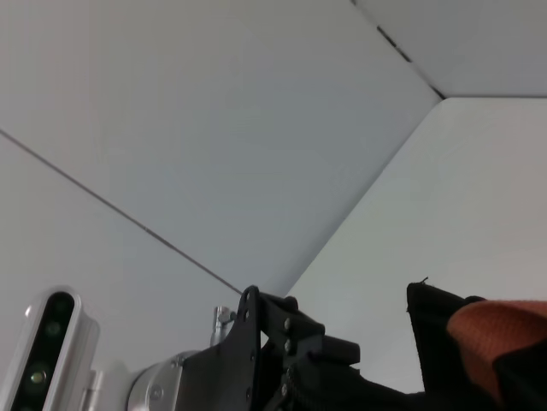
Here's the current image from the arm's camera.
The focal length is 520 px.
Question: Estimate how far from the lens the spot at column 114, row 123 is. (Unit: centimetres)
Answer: Estimated at 61.4 cm.

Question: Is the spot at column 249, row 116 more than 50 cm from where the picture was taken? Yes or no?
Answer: yes

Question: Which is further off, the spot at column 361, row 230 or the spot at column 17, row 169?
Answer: Looks like the spot at column 361, row 230.

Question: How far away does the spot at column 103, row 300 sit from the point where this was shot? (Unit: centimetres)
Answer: That's 65.2 cm.

